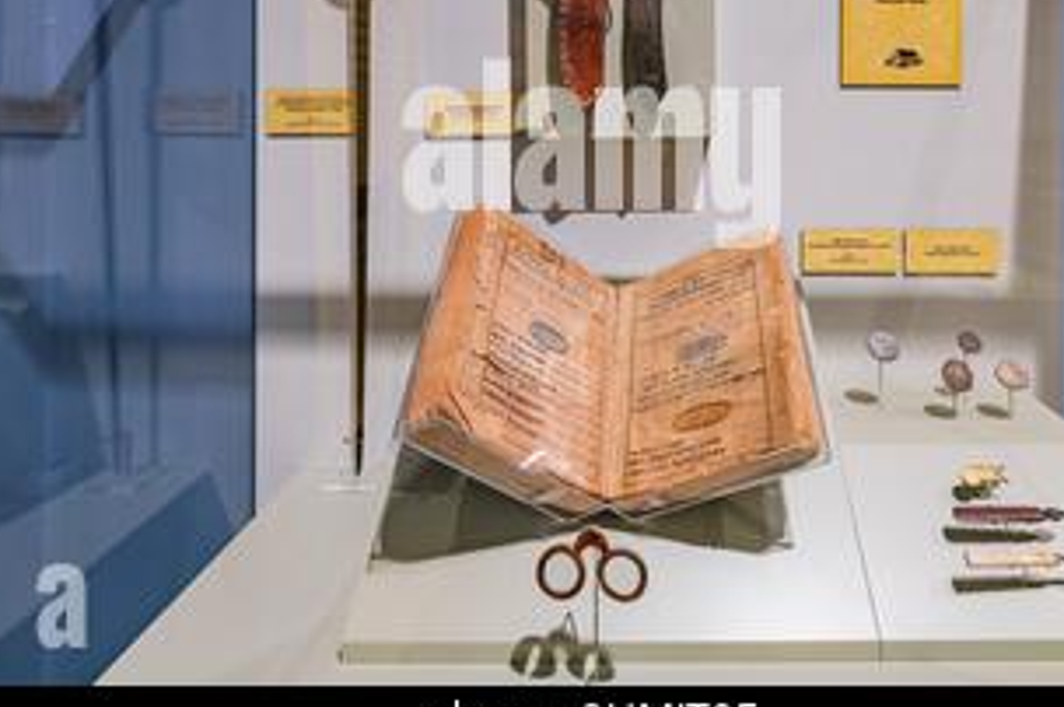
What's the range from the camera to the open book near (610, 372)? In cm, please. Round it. 133
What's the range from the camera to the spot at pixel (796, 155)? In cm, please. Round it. 157
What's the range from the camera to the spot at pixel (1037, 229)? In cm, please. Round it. 158
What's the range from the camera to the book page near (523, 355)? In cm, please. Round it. 129
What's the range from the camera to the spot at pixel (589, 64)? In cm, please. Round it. 150
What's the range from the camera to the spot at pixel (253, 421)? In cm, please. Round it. 164
